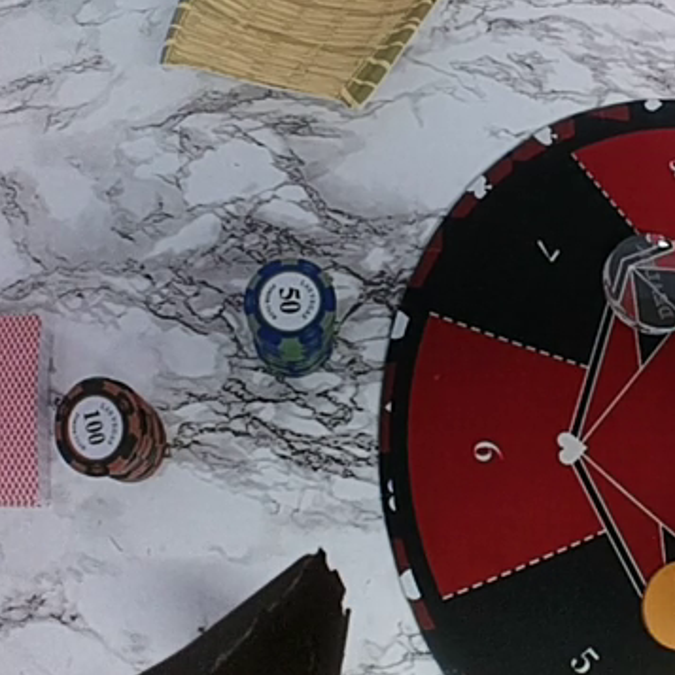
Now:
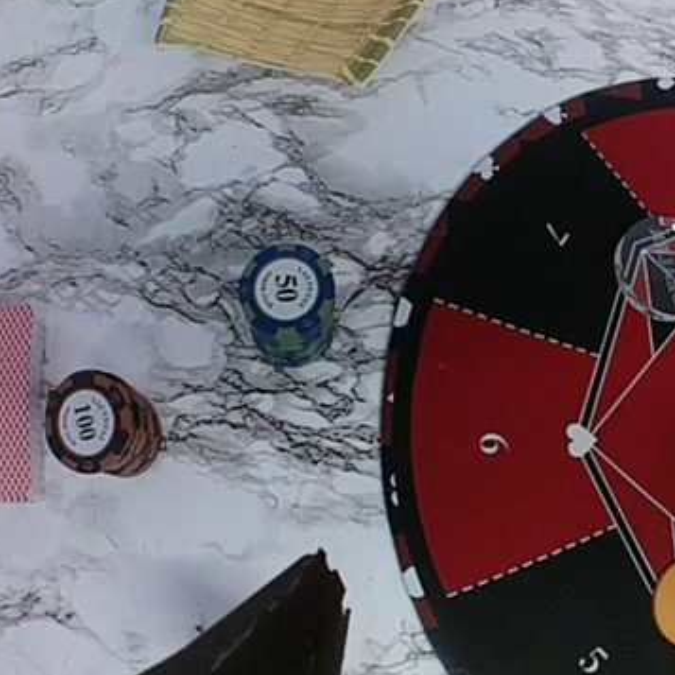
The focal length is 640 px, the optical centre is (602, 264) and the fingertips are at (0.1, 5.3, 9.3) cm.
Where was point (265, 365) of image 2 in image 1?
[267, 376]
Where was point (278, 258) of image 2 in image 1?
[282, 271]
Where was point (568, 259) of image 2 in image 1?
[558, 275]
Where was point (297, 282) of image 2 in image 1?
[300, 295]
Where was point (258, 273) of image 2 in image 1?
[262, 285]
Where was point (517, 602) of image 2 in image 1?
[510, 604]
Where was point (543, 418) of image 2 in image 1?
[535, 427]
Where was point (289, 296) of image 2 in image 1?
[292, 308]
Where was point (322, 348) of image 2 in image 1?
[322, 359]
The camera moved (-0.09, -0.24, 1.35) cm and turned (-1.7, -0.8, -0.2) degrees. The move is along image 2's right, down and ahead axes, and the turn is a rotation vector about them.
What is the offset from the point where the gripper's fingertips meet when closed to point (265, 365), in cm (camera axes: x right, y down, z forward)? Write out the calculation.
Match in image 1: (267, 376)
Lens distortion: large, but it has little effect on this depth
Corrected for the turn = (267, 376) rotated by (1.7, 0.8, 0.2) degrees = (279, 355)
Shift in x = 279 − 265 = 14 px
Pixels from centre = 279 − 602 = -323 px
Depth = (focal length × move right − pixels from centre × move ahead) ÷ shift = (640 × (-0.09) − (-323) × 1.35) ÷ 14 = (-57.6 − (-436.05)) ÷ 14 = 378.45 ÷ 14 = 27.0 cm
Right of the camera ≈ -15.8 cm
Down from the camera ≈ 4.8 cm
Offset = (right, down, depth) − fingertips = (-15.8, 4.8, 27.0) − (0.1, 5.3, 9.3) = (-15.9, -0.5, 17.7) cm
Between the fingers? no
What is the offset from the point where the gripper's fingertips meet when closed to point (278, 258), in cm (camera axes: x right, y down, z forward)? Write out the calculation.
Match in image 1: (282, 271)
Lens distortion: large, but it has little effect on this depth
Corrected for the turn = (282, 271) rotated by (1.7, 0.8, 0.2) degrees = (293, 251)
Shift in x = 293 − 278 = 15 px
Pixels from centre = 293 − 602 = -309 px
Depth = (focal length × move right − pixels from centre × move ahead) ÷ shift = (640 × (-0.09) − (-309) × 1.35) ÷ 15 = (-57.6 − (-417.15)) ÷ 15 = 359.55 ÷ 15 = 24.0 cm
Right of the camera ≈ -13.3 cm
Down from the camera ≈ -0.3 cm
Offset = (right, down, depth) − fingertips = (-13.3, -0.3, 24.0) − (0.1, 5.3, 9.3) = (-13.4, -5.6, 14.7) cm
Between the fingers? no
